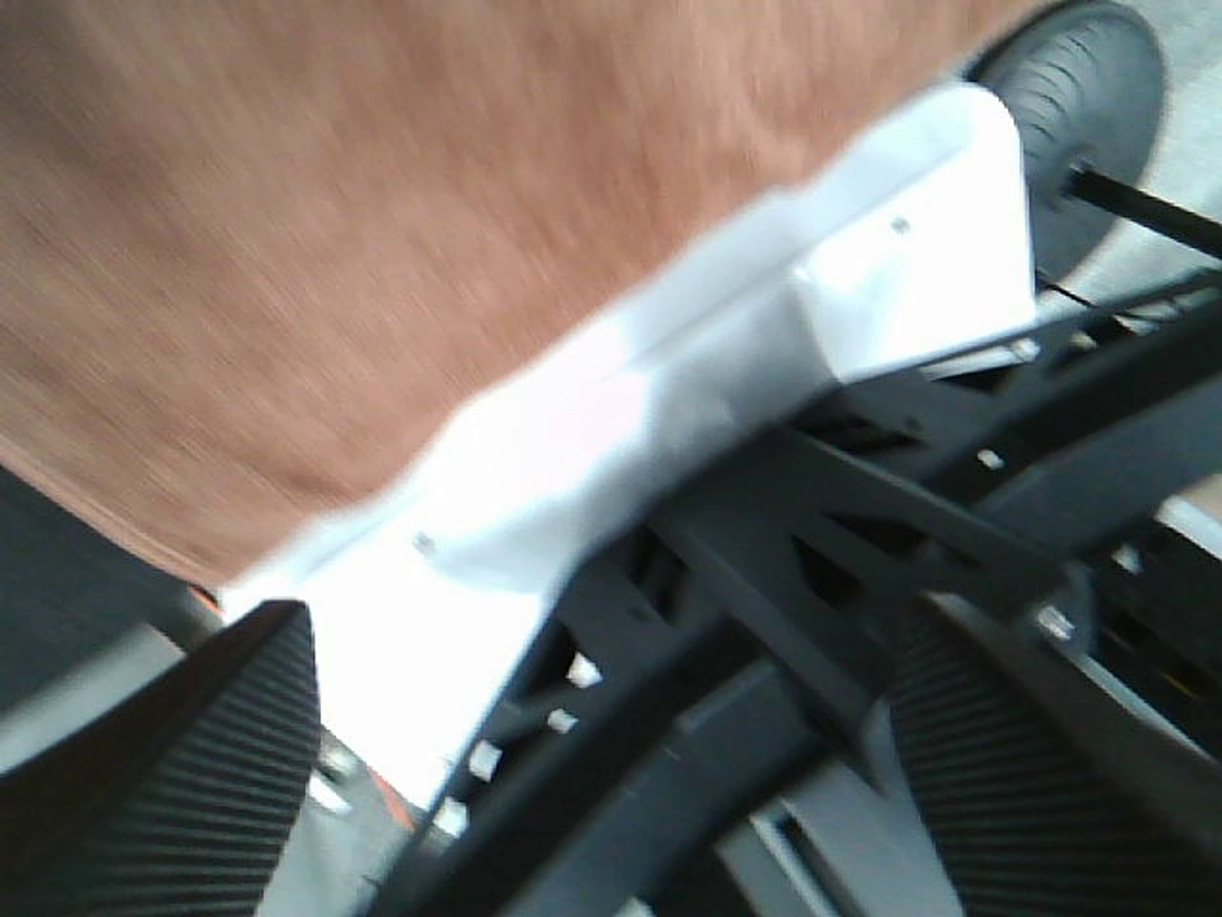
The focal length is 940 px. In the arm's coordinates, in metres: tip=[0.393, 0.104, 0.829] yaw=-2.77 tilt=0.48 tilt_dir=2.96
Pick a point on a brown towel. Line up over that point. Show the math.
Brown towel: pixel (294, 220)
Spot straight below the gripper: (405, 313)
Gap right in the image ≈ -0.019 m
Gap up in the image ≈ 0.026 m
Image right, in the arm's axes = (cos(yaw), sin(yaw)) = (cos(-2.77), sin(-2.77)) = (-0.932, -0.363)
Image up, in the arm's axes = (-sin(yaw), cos(yaw)) = (0.363, -0.932)
Move = gap right · image right + gap up · image up = -0.019 · (-0.932, -0.363) + 0.026 · (0.363, -0.932) = (0.027, -0.017) m
Goal = tip + move = (0.393, 0.104) + (0.027, -0.017) = (0.420, 0.087) m
Length of the move = √(0.027² + (-0.017)²) = 0.032 m
Lined up before the move (within 0.02 m)? 0.032 ≥ 0.02, so no
